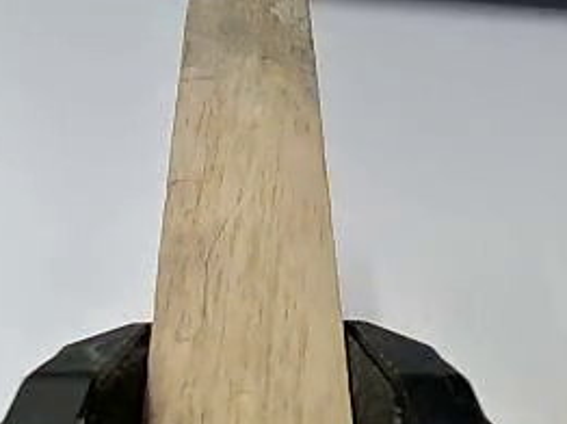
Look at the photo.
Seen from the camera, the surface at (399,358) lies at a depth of 8.0 cm.
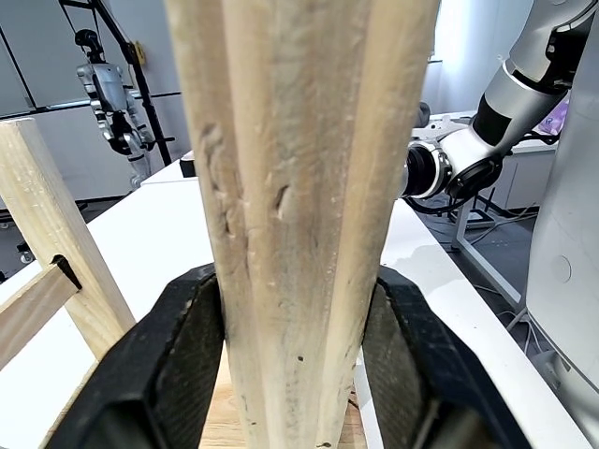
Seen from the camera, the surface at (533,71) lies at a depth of 27.1 cm.
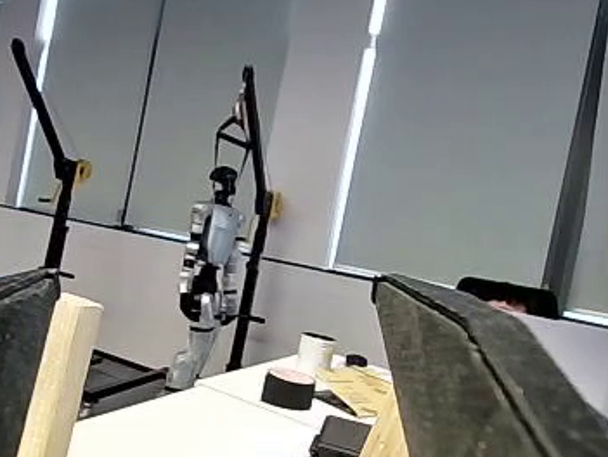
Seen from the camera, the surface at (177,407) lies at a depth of 77.8 cm.
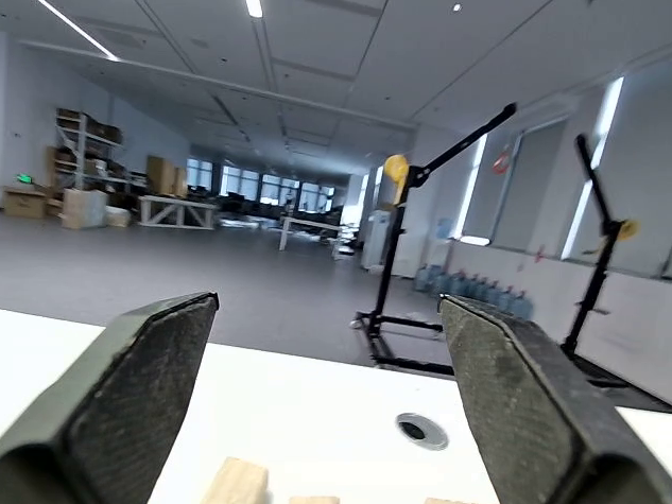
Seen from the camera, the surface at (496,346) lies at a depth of 6.8 cm.
